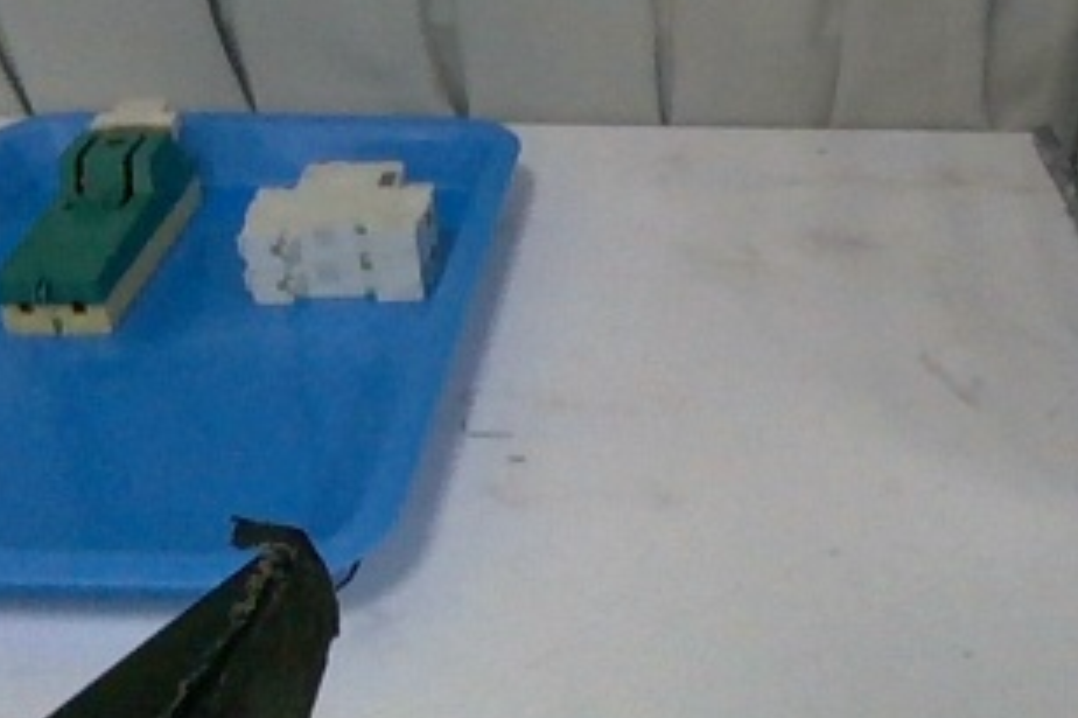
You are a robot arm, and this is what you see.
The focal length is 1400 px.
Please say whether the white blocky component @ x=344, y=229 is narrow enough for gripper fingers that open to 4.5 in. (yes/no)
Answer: yes
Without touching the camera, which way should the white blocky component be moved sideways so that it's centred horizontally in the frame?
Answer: right
